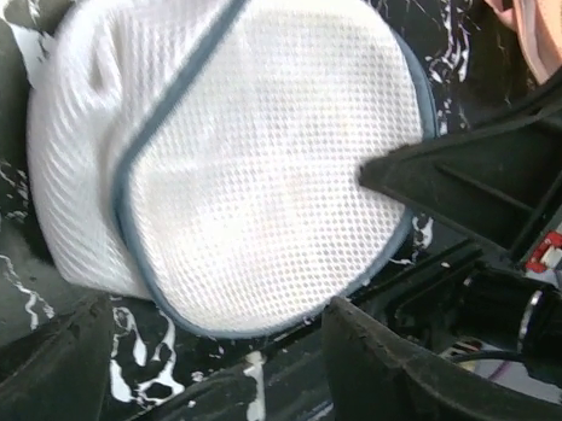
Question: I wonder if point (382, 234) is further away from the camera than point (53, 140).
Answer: yes

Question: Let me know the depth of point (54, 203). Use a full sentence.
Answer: From where the picture was taken, point (54, 203) is about 7.6in away.

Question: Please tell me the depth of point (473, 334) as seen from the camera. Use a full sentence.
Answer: The camera is separated from point (473, 334) by 17.2in.

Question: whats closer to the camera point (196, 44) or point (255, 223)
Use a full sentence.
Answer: Between point (196, 44) and point (255, 223), the one more in the foreground is point (196, 44).

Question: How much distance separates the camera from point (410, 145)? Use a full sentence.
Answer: The camera is separated from point (410, 145) by 10.5in.

